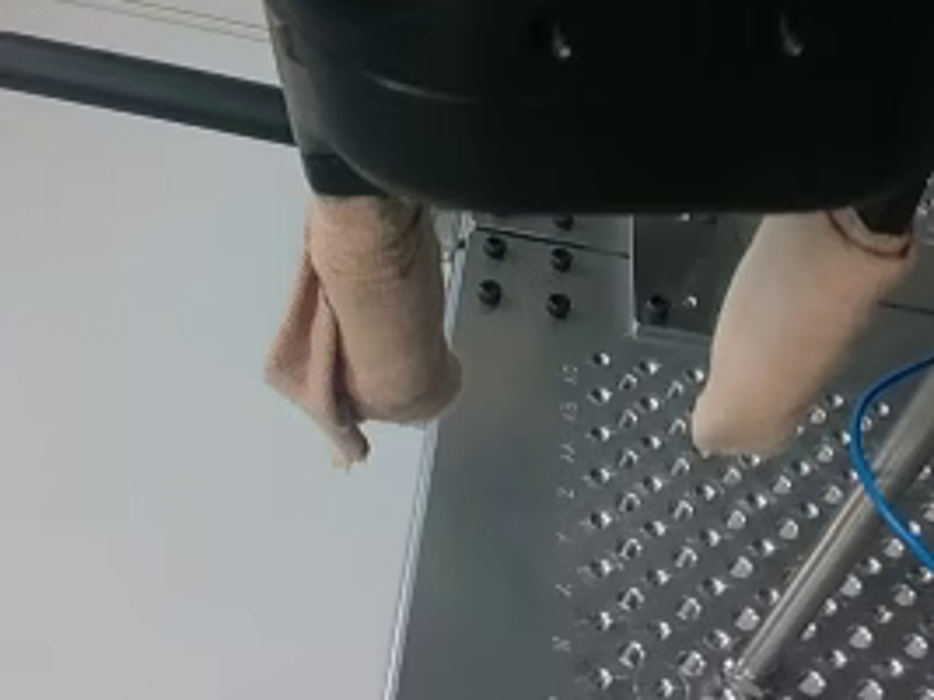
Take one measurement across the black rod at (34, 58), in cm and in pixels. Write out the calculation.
Real span ≈ 2.9 cm
Endpoints: (27, 94), (38, 39)
Apparent span = √((38 − 27)² + (94 − 39)²) = 56 px
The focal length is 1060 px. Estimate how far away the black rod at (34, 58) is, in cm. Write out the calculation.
Distance = focal length × real span / apparent span = 1060 × 2.9 / 56 = 54.9 cm
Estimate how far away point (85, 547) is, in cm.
116.0
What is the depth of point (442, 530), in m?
0.364
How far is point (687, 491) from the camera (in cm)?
39.7
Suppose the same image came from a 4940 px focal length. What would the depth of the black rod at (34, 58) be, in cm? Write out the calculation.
Distance = focal length × real span / apparent span = 4940 × 2.9 / 56 = 255.8 cm
